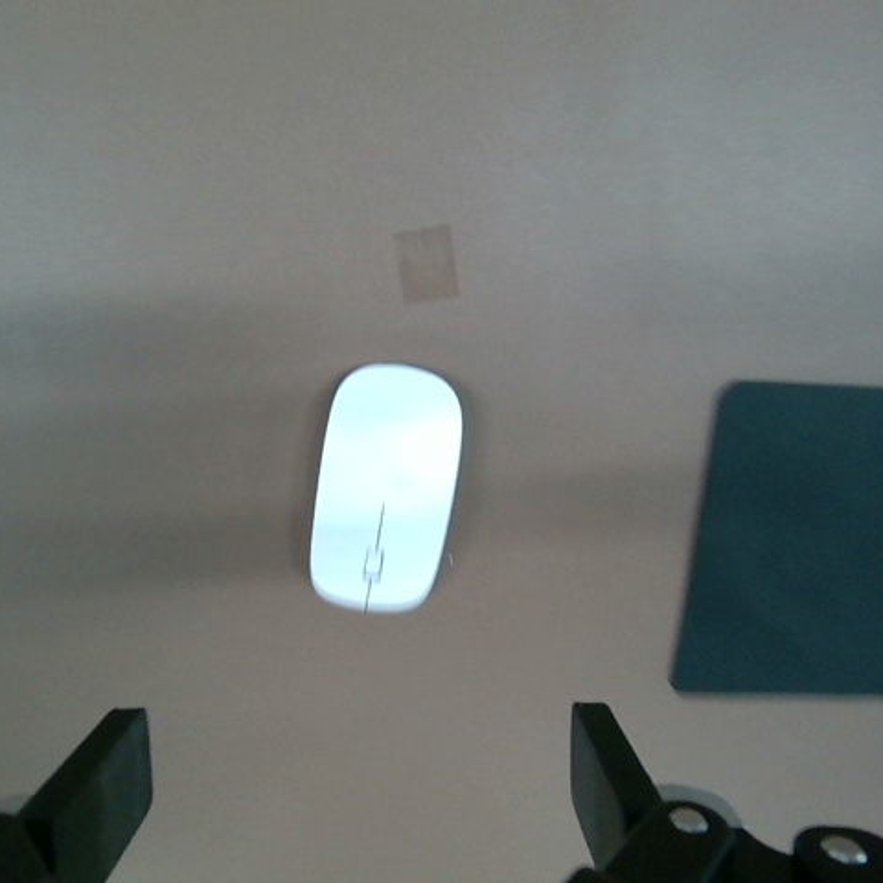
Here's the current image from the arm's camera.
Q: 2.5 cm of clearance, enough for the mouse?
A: no
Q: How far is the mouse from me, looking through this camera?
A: 31.6 cm
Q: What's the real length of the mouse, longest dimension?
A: 11.6 cm
